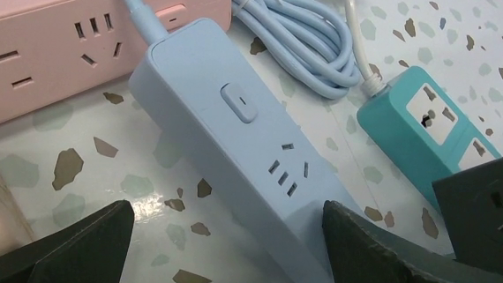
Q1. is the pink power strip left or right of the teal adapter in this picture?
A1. Left

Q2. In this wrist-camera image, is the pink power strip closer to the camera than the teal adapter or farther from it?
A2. Closer

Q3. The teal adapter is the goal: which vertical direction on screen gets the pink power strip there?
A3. Down

